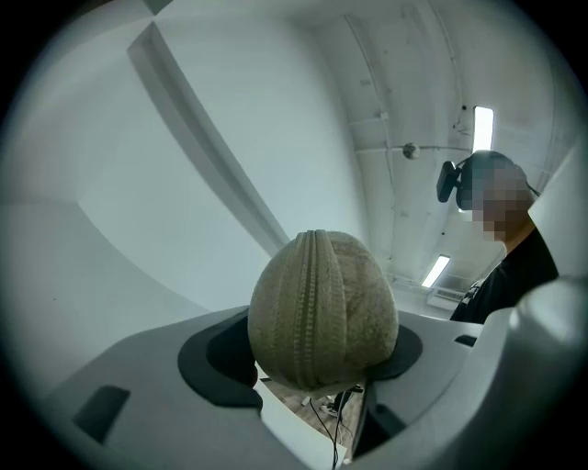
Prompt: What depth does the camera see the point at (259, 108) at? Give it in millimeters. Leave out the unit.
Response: 634

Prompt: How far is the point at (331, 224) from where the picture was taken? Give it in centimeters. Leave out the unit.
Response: 143.0

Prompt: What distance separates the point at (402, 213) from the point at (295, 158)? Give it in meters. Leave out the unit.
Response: 2.253

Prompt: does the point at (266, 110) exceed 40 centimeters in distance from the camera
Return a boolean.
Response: True

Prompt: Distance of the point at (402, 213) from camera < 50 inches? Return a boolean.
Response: False

